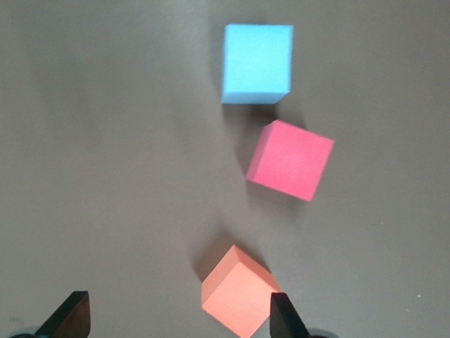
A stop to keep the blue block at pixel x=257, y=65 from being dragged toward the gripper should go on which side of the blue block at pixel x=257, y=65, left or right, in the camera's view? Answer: left
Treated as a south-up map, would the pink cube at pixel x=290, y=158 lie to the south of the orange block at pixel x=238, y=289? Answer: yes
